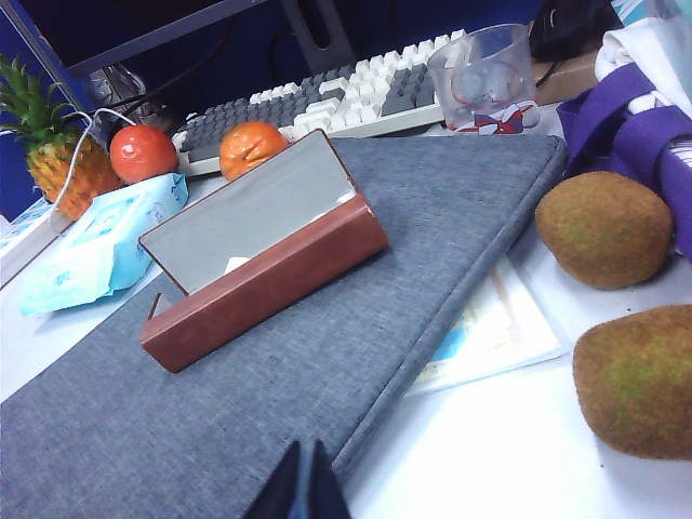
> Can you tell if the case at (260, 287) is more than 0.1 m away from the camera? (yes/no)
Yes.
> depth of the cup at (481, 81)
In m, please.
0.376
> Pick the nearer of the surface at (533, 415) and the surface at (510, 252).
surface at (533, 415)
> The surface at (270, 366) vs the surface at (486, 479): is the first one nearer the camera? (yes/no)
No.
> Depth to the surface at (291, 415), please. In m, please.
0.247
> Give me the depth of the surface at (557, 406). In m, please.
0.228
